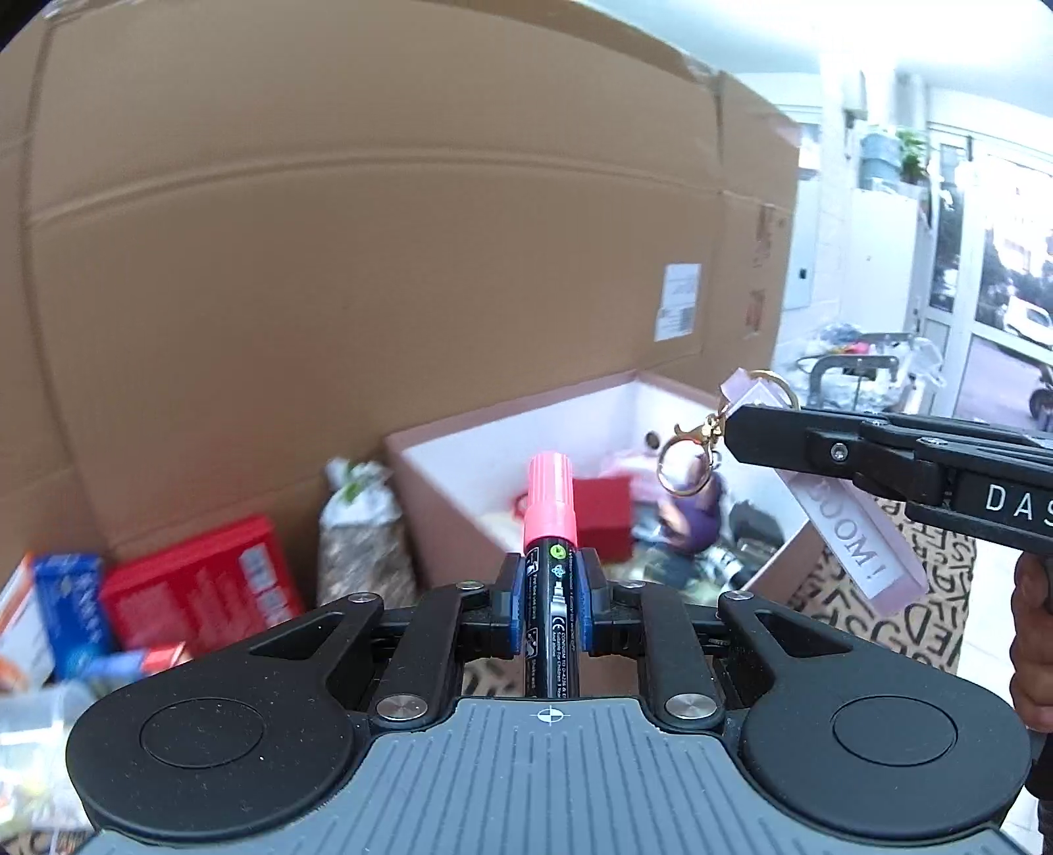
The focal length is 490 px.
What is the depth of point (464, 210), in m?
0.331
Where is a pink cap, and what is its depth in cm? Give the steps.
Location: (550, 491)
Edge pixels: (527, 501), (573, 500)
Span in the image = sqrt((573 - 527)^2 + (501 - 500)^2) = 46 px
Real span: about 1.5 cm
Distance = focal length * real span / span in the image = 490 * 1.5 / 46 = 16.0 cm
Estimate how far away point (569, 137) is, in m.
0.363
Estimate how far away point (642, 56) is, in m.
0.377
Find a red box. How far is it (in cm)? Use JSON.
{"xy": [217, 589], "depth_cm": 26.0}
